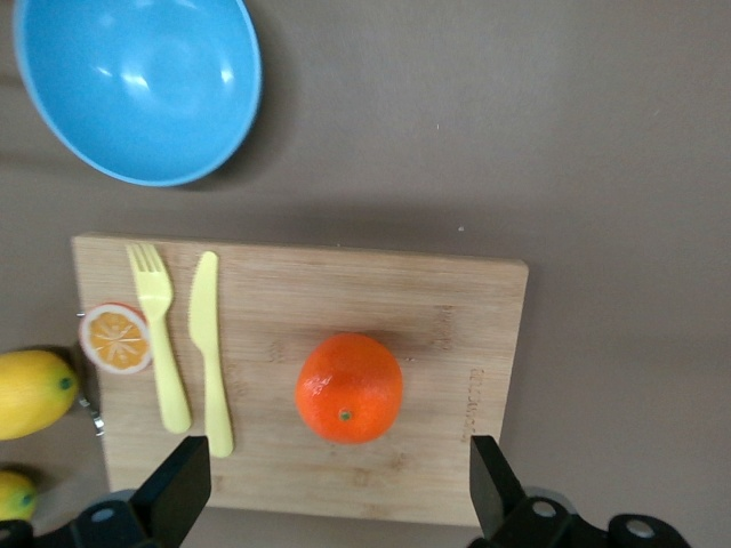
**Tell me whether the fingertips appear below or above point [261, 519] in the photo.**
above

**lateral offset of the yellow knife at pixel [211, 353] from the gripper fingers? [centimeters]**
11.0cm to the left

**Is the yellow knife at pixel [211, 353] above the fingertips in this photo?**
yes

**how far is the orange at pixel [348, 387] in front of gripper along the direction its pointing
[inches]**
approximately 4.7in

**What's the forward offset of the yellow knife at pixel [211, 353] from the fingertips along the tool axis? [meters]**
approximately 0.173m

